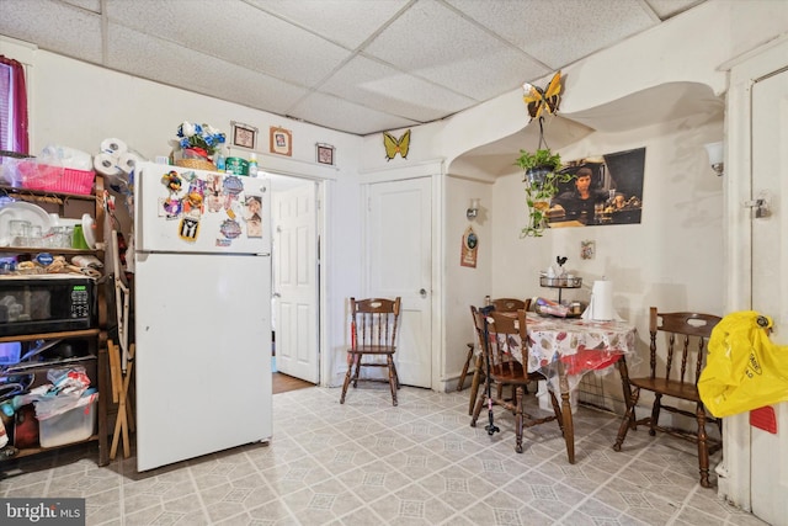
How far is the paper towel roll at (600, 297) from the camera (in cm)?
260.7
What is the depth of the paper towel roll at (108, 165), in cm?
228.7
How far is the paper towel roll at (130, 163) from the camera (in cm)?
232.6
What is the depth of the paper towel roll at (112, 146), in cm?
232.4
